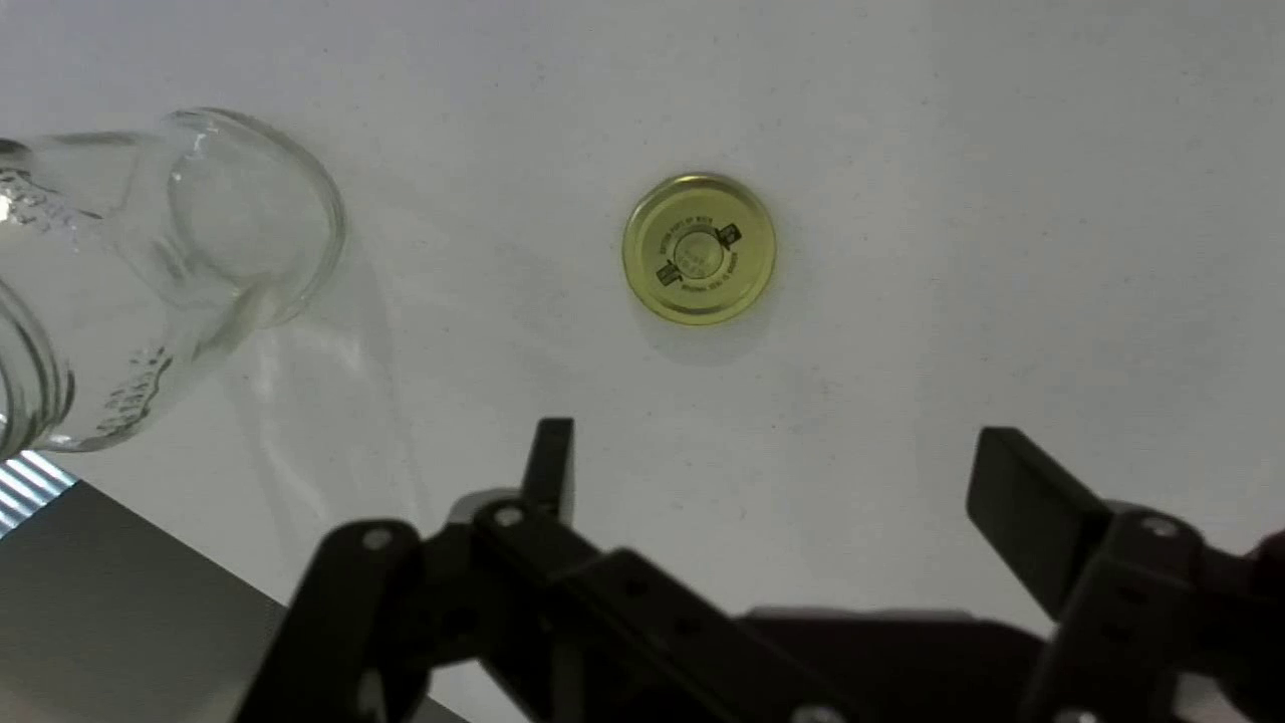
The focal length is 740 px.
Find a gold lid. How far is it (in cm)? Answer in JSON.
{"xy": [698, 232], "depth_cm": 30.8}
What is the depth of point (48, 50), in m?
0.30
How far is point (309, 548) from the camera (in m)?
0.40
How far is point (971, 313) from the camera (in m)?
0.33
